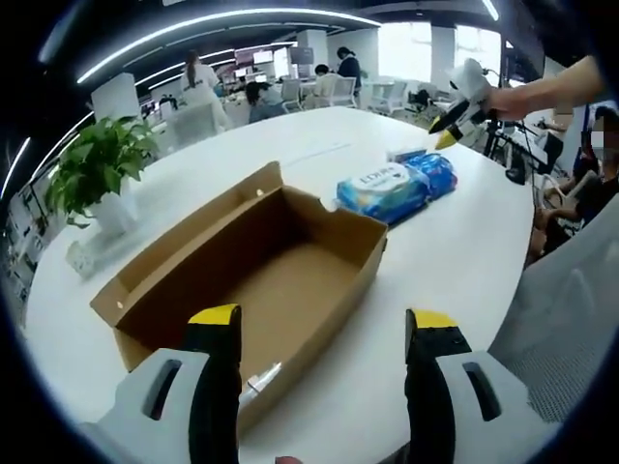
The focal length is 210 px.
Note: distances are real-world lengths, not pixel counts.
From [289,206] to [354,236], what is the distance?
0.099 m

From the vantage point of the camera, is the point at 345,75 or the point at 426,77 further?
the point at 426,77

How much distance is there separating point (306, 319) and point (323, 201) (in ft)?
0.756

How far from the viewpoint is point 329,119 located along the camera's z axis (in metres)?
0.875

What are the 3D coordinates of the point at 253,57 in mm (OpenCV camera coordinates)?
(-1025, -2655, 2354)

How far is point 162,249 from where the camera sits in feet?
0.897

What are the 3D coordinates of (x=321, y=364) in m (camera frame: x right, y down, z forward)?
(0.004, 0.149, 0.180)

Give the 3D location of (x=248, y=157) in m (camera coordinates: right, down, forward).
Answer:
(-0.217, -0.207, 0.589)

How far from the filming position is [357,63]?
8.665 feet

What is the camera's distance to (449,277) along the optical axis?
0.795ft

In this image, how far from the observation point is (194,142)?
1479 millimetres

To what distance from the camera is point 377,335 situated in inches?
7.85

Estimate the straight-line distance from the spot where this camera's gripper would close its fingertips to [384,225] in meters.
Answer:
0.119

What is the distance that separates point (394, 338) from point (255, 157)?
579 mm

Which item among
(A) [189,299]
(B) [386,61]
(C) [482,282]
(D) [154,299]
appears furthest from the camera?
(B) [386,61]

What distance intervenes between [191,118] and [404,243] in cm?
184.4

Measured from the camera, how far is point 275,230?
0.289 metres

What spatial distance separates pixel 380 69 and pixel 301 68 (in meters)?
2.727

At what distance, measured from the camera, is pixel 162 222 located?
0.378m

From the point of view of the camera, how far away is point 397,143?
2.002 ft

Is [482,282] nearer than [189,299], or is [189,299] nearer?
[189,299]

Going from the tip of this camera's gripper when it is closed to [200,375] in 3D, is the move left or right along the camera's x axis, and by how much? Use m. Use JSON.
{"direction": "left", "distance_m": 0.038}

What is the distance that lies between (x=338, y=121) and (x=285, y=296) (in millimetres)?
819

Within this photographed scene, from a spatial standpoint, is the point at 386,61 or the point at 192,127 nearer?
the point at 192,127

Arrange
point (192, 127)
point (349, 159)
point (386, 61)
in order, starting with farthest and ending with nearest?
point (386, 61)
point (192, 127)
point (349, 159)

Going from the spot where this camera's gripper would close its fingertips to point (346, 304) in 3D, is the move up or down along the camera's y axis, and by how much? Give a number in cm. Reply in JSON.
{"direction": "down", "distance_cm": 2.0}

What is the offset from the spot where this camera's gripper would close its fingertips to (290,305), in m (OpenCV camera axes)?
(-0.031, 0.049, 0.108)
